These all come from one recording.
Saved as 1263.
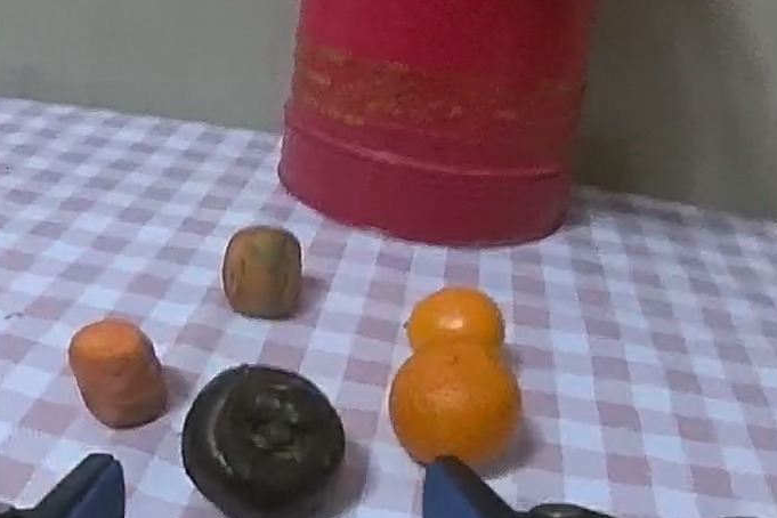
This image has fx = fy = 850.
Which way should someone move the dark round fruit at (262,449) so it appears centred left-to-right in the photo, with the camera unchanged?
right
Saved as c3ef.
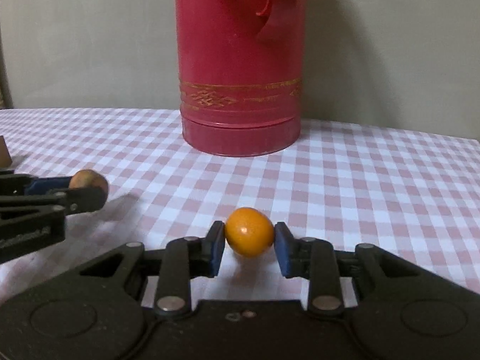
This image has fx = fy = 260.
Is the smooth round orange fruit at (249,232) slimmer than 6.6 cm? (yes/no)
Yes.
